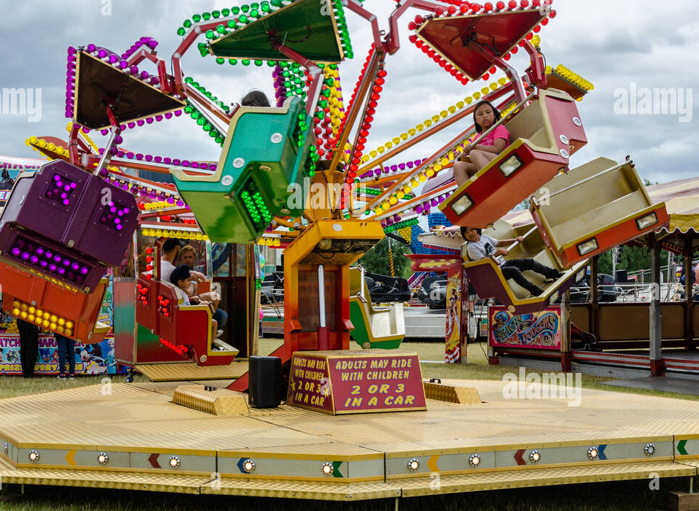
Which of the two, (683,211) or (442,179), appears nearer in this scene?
(442,179)

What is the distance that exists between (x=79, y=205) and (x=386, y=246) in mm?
50405

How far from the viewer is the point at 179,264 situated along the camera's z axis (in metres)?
10.9

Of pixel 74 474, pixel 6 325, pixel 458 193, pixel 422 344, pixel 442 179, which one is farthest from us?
pixel 422 344

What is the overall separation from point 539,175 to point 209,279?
687 centimetres

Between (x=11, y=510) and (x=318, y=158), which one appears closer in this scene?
(x=11, y=510)

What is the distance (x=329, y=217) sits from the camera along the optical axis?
7.20 metres

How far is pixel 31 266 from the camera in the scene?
20.9ft

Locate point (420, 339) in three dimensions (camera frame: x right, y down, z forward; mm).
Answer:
(2200, 2598, 24975)

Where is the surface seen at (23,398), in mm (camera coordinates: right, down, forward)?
(-3330, 1467, 8103)

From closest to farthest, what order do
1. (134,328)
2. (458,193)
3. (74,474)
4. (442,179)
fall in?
1. (74,474)
2. (458,193)
3. (442,179)
4. (134,328)

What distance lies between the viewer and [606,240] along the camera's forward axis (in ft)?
20.2

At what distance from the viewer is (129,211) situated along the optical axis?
22.0 feet

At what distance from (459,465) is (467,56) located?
3.71m

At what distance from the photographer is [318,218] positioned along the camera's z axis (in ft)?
23.7

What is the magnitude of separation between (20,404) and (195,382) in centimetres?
262

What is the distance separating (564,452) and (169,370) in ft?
21.9

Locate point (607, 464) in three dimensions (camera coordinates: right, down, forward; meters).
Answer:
(1.68, 1.36, 5.30)

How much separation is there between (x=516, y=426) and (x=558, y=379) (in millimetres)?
7286

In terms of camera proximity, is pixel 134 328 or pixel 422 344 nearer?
pixel 134 328

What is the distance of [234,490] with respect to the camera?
4.75m

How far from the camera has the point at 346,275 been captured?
777cm

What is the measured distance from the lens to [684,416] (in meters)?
6.57
